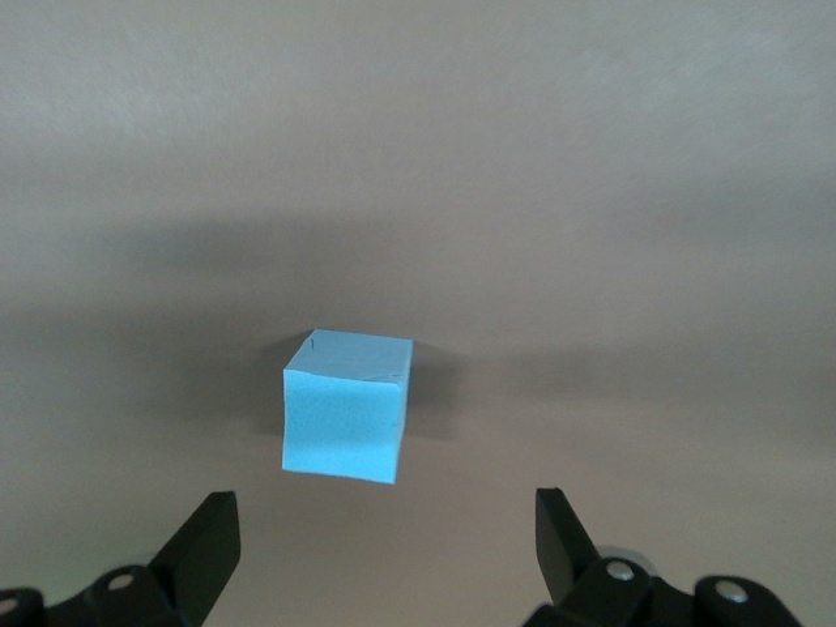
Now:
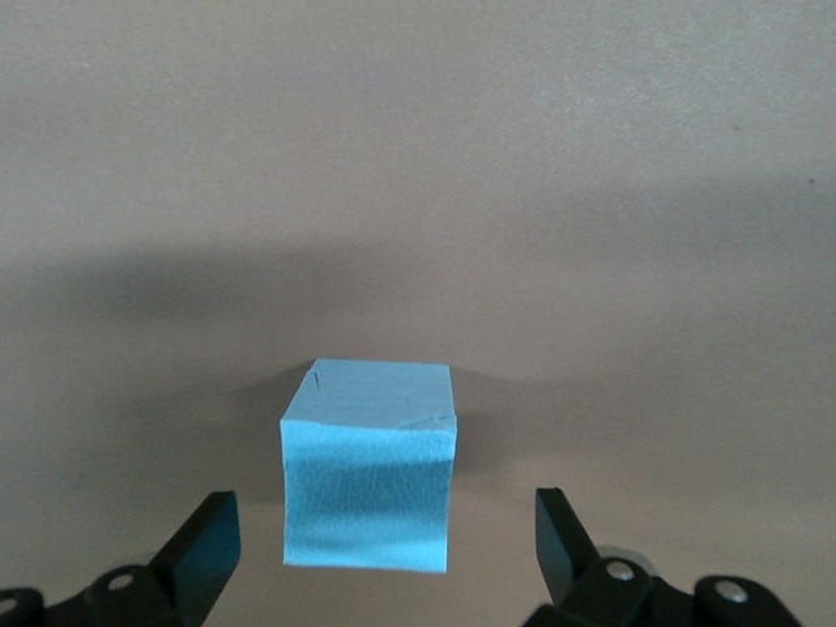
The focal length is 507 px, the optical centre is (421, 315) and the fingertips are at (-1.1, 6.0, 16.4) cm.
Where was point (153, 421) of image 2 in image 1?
[187, 369]
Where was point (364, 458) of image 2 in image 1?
[338, 399]
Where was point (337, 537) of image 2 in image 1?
[319, 453]
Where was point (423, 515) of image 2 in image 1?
[379, 441]
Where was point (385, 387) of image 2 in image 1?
[361, 352]
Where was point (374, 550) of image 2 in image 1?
[344, 464]
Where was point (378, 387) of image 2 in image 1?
[355, 351]
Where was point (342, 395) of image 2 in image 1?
[329, 355]
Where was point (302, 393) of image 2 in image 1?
[301, 352]
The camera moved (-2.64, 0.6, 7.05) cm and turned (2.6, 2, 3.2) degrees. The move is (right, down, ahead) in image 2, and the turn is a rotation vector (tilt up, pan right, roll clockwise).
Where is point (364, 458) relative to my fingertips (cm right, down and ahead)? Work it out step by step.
In image 1: (338, 399)
Lens distortion: small
With the camera's turn undone = (338, 399) rotated by (-2.6, -2, -3.2) degrees = (324, 429)
Disparity in x = 324 - 364 = -40 px
Pixels from centre = 324 - 421 = -97 px
Depth = (focal length * move right - pixels from centre * move ahead) / disparity = (507 * (-2.64) - (-97) * 7.05) / (-40) = (-1338.48 - (-683.85)) / (-40) = -654.63 / (-40) = 16.4 cm
Right of the camera = (x - centre x) * depth / focal length = (364 - 421) * 16.4 / 507 = -1.8 cm
Down from the camera = (y - centre y) * depth / focal length = (458 - 315) * 16.4 / 507 = 4.6 cm
Offset = (right, down, depth) - fingertips = (-1.8, 4.6, 16.4) - (-1.1, 6.0, 16.4) = (-0.7, -1.4, 0.0) cm
Between the fingers? maybe
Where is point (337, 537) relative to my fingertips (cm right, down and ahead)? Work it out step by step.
In image 1: (319, 453)
Lens distortion: small
With the camera's turn undone = (319, 453) rotated by (-2.6, -2, -3.2) degrees = (308, 485)
Disparity in y = 485 - 537 = -52 px
Pixels from centre = 485 - 315 = 170 px
Depth = (focal length * move down - pixels from centre * move ahead) / disparity = (507 * 0.6 - 170 * 7.05) / (-52) = (304.2 - 1198.5) / (-52) = -894.3 / (-52) = 17.2 cm
Right of the camera = (x - centre x) * depth / focal length = (337 - 421) * 17.2 / 507 = -2.8 cm
Down from the camera = (y - centre y) * depth / focal length = (537 - 315) * 17.2 / 507 = 7.5 cm
Offset = (right, down, depth) - fingertips = (-2.8, 7.5, 17.2) - (-1.1, 6.0, 16.4) = (-1.7, 1.5, 0.8) cm
Between the fingers? maybe
